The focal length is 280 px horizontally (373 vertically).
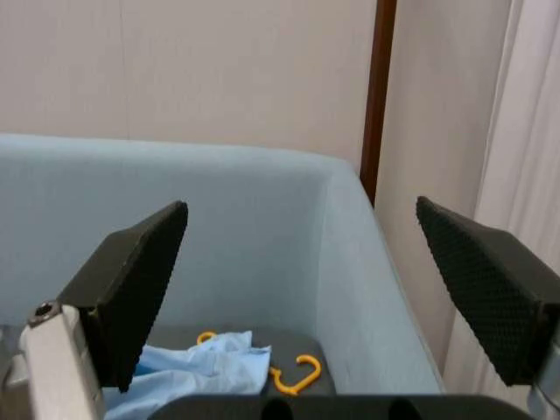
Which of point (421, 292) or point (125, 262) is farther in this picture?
point (421, 292)

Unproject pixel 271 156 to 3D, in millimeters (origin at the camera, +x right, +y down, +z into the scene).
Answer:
(-17, -114, 771)

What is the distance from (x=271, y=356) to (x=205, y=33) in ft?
2.180

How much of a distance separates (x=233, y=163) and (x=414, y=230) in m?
0.628

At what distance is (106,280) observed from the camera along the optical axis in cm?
7.7

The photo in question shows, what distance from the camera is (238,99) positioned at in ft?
2.717

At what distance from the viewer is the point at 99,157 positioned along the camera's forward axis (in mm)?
713

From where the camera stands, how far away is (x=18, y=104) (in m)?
0.791

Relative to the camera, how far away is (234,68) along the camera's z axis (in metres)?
0.812

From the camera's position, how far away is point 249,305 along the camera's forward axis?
765 mm

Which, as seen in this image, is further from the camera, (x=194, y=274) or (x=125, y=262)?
(x=194, y=274)

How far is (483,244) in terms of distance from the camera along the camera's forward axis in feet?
0.286

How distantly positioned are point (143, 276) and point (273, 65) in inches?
31.59

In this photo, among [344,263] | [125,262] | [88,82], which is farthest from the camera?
[88,82]

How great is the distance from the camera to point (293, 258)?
0.759 m

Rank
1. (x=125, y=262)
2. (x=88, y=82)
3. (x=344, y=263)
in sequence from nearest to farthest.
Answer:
1. (x=125, y=262)
2. (x=344, y=263)
3. (x=88, y=82)

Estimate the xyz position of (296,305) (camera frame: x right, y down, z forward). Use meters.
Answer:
(0.050, 0.191, 0.772)

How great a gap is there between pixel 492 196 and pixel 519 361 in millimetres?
955

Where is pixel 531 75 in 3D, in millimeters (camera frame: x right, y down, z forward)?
(699, -282, 774)

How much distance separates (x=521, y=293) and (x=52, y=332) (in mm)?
116

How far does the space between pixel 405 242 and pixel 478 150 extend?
319 mm

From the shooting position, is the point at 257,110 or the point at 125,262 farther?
the point at 257,110

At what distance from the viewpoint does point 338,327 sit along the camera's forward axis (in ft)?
1.931
